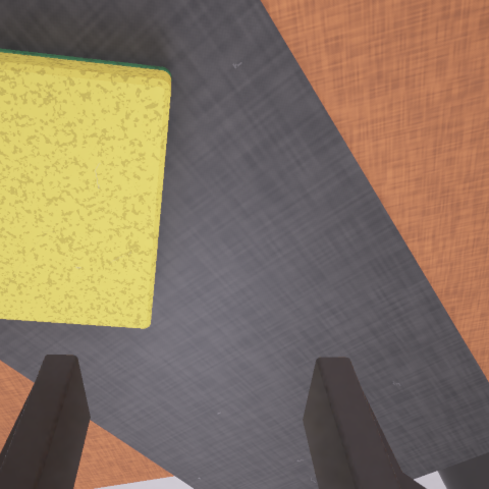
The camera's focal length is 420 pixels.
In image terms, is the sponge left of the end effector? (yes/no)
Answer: yes
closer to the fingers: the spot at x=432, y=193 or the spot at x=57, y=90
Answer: Pretty sure it's the spot at x=57, y=90.
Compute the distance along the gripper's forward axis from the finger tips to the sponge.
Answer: Looks like 76 mm.
